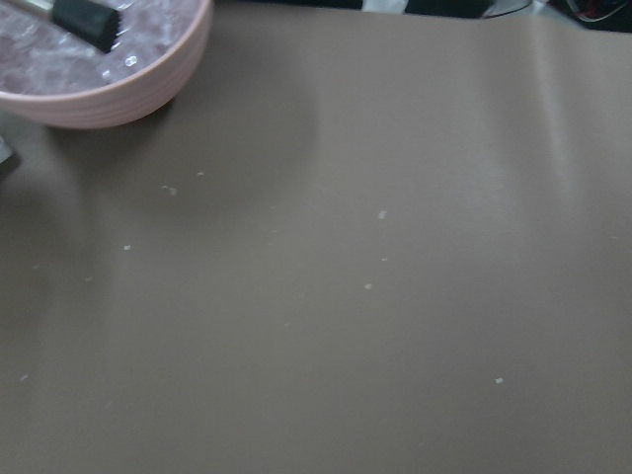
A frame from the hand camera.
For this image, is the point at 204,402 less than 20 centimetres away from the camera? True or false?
false

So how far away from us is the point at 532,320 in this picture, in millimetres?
350 millimetres

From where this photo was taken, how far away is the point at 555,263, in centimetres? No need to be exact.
37 centimetres

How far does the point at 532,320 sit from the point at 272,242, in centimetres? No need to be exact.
21 centimetres

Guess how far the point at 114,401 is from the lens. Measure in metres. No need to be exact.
0.31 metres

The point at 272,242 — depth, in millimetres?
354 millimetres

